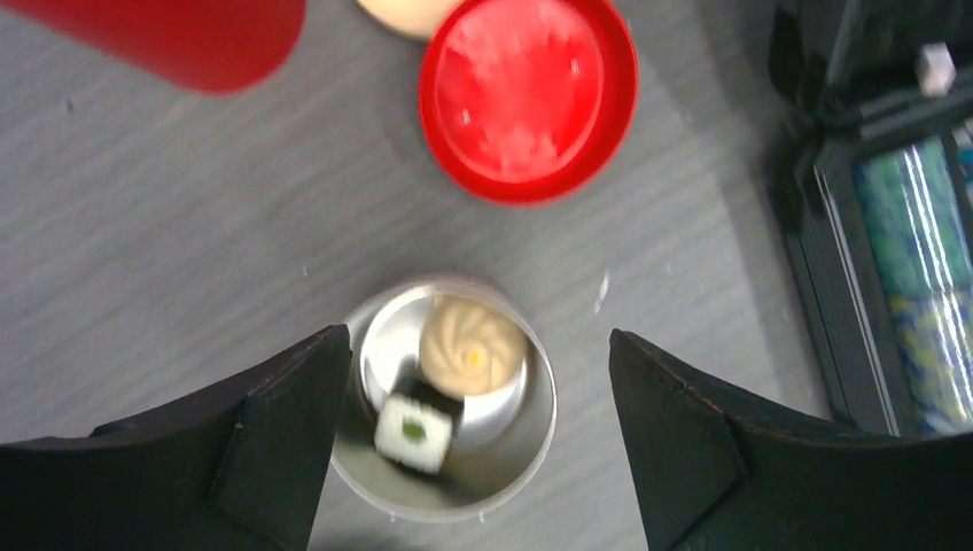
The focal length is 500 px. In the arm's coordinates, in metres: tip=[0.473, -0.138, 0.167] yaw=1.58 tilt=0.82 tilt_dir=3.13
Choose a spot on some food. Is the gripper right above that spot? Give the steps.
Food: pixel (474, 341)
Spot straight below the gripper: (477, 304)
Error right in the image ~ -0.001 m
Error up in the image ~ -0.020 m
Image right, in the arm's axes = (cos(yaw), sin(yaw)) = (cos(1.58), sin(1.58)) = (-0.009, 1.000)
Image up, in the arm's axes = (-sin(yaw), cos(yaw)) = (-1.000, -0.009)
Move = error right * image right + error up * image up = -0.001 * (-0.009, 1.000) + (-0.020) * (-1.000, -0.009) = (0.020, -0.001) m
Target = tip + move = (0.473, -0.138) + (0.020, -0.001) = (0.493, -0.139) m
Length of the move = sqrt(0.020**2 + (-0.001)**2) = 0.02002 m
Lined up (within 0.02 m)? 0.02002 >= 0.02, so no
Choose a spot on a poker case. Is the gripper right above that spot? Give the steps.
Poker case: pixel (846, 43)
Spot straight below the gripper: (477, 304)
Error right in the image ~ 0.154 m
Error up in the image ~ 0.114 m
Image right, in the arm's axes = (cos(yaw), sin(yaw)) = (cos(1.58), sin(1.58)) = (-0.009, 1.000)
Image up, in the arm's axes = (-sin(yaw), cos(yaw)) = (-1.000, -0.009)
Move = error right * image right + error up * image up = 0.154 * (-0.009, 1.000) + 0.114 * (-1.000, -0.009) = (-0.115, 0.153) m
Target = tip + move = (0.473, -0.138) + (-0.115, 0.153) = (0.358, 0.015) m
Length of the move = sqrt((-0.115)**2 + 0.153**2) = 0.191 m
Lined up (within 0.02 m)? 0.191 >= 0.02, so no
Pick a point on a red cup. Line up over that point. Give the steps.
Red cup: pixel (528, 77)
Spot straight below the gripper: (477, 304)
Error right in the image ~ 0.027 m
Error up in the image ~ 0.118 m
Image right, in the arm's axes = (cos(yaw), sin(yaw)) = (cos(1.58), sin(1.58)) = (-0.009, 1.000)
Image up, in the arm's axes = (-sin(yaw), cos(yaw)) = (-1.000, -0.009)
Move = error right * image right + error up * image up = 0.027 * (-0.009, 1.000) + 0.118 * (-1.000, -0.009) = (-0.118, 0.026) m
Target = tip + move = (0.473, -0.138) + (-0.118, 0.026) = (0.355, -0.112) m
Length of the move = sqrt((-0.118)**2 + 0.026**2) = 0.121 m
Lined up already (within 0.02 m)? 0.121 >= 0.02, so no
